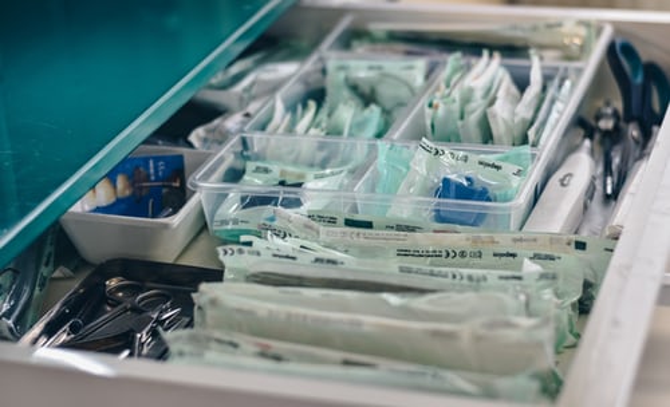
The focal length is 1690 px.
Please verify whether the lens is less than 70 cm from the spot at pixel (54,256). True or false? false
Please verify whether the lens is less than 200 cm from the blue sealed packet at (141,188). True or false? true
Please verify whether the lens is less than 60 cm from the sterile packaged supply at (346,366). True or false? false
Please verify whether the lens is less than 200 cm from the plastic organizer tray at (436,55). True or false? true
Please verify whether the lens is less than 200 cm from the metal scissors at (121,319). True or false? true
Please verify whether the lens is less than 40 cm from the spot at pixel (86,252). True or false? false
